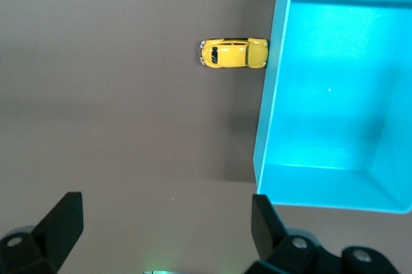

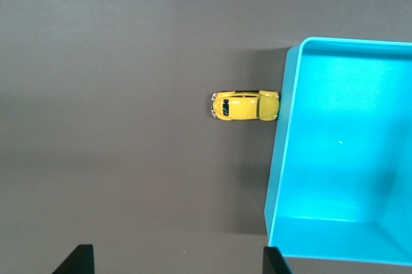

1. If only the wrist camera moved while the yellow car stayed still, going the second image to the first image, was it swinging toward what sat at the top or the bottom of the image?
The bottom.
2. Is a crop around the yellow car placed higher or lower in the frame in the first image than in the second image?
Higher.
